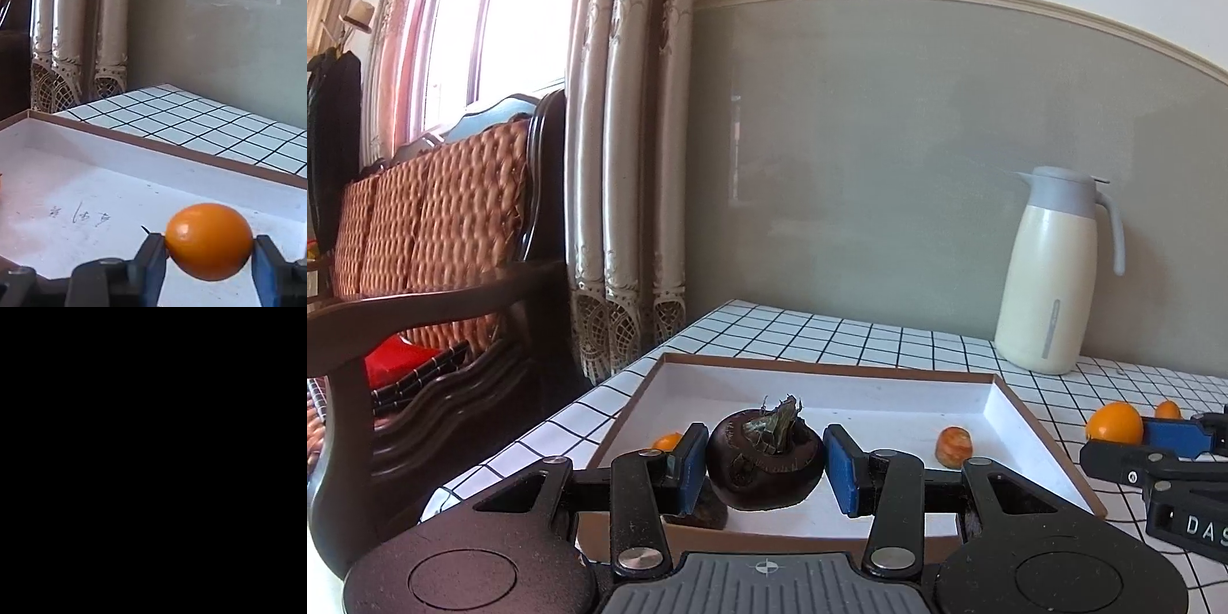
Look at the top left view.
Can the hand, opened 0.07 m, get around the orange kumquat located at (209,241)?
yes
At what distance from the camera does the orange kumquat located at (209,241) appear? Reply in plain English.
In camera coordinates, the orange kumquat located at (209,241) has a depth of 13.5 cm.
